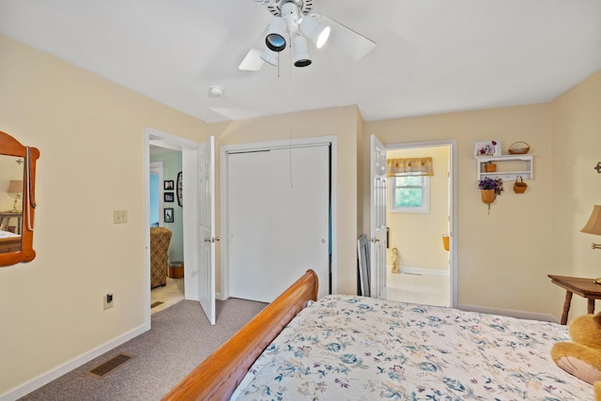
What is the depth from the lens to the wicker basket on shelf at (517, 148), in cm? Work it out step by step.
Edges: (508, 149), (530, 148)
True size across the line of sight ≈ 24.2 cm
Size in pixels = √((530 - 508)² + (149 - 148)²) = 22 px
Focal length ≈ 260 px
Depth = focal length · true size / size in pixels = 260 · 24.2 / 22 = 286.0 cm
